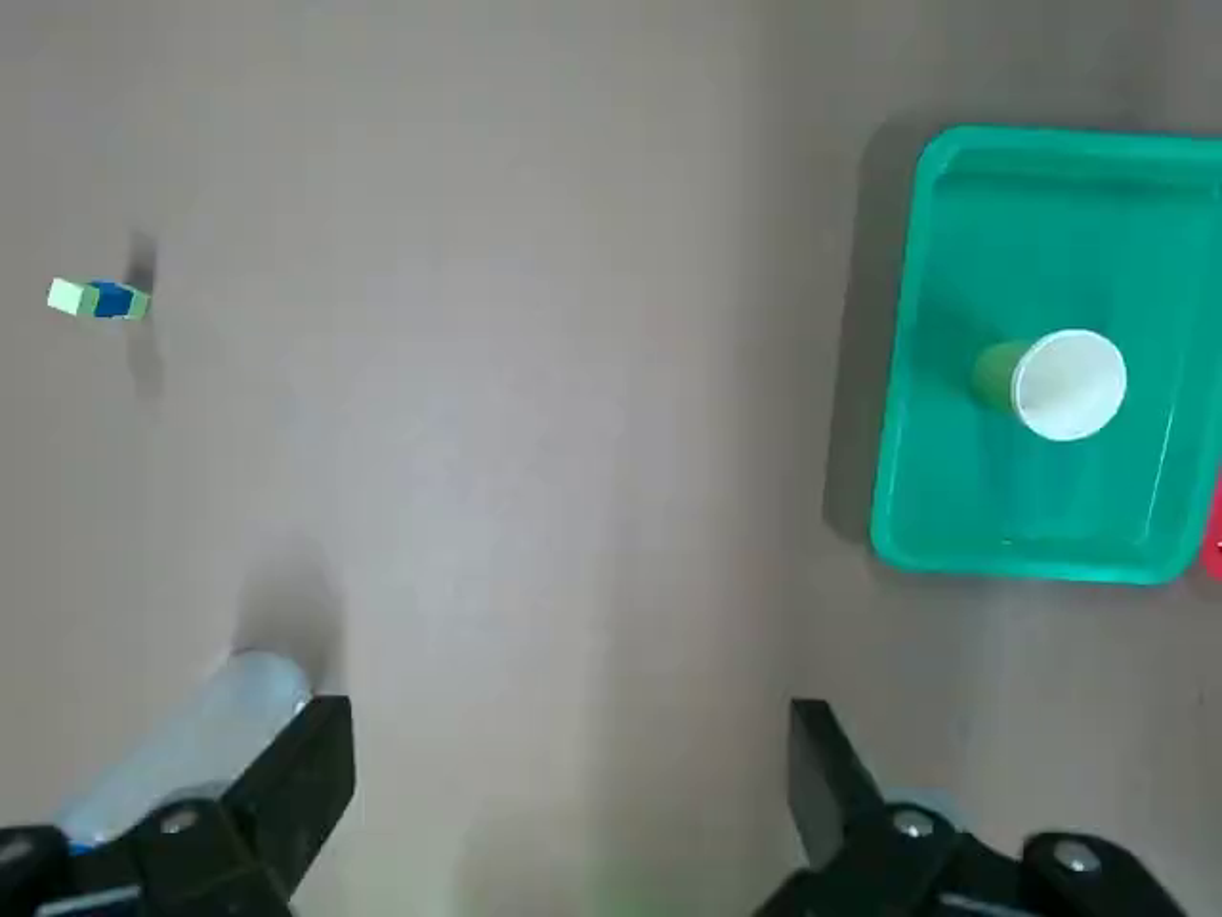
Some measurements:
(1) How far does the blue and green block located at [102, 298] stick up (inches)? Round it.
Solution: 3 in
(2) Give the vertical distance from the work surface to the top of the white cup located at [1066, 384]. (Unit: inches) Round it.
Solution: 4 in
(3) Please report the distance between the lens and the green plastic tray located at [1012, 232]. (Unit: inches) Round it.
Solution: 22 in
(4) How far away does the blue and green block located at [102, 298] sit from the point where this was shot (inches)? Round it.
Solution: 21 in
